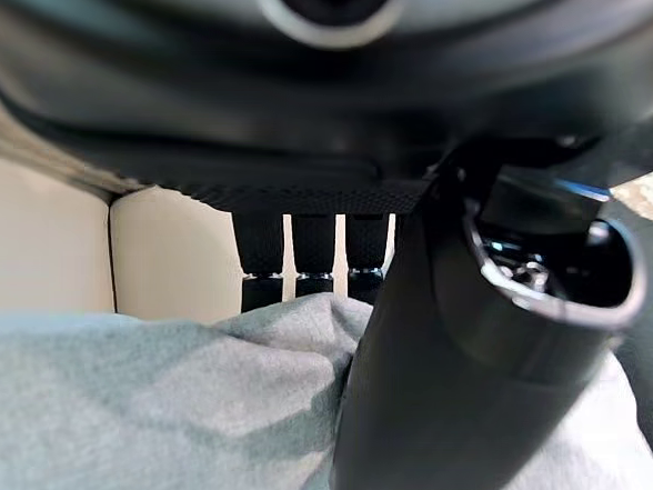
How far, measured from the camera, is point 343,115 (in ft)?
0.20

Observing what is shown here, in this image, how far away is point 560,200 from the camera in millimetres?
58

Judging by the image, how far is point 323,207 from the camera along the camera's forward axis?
0.305ft

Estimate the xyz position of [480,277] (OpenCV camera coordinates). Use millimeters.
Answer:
(26, 5, 56)

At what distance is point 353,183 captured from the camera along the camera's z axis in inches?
2.94

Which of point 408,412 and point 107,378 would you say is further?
point 107,378

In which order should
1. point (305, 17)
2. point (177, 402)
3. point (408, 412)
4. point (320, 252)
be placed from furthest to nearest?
1. point (320, 252)
2. point (177, 402)
3. point (408, 412)
4. point (305, 17)

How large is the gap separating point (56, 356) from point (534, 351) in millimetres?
126

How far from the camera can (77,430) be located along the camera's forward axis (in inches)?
3.88

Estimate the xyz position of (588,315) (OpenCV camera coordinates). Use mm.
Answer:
(41, 11, 50)

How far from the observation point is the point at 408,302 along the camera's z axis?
6.9cm

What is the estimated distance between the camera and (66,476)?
0.10 m

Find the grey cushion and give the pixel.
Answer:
(144, 417)

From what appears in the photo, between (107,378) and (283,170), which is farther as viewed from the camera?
(107,378)

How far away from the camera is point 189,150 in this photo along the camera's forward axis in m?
0.07

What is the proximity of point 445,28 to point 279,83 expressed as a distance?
0.03 m

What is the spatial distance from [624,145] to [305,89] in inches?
2.34
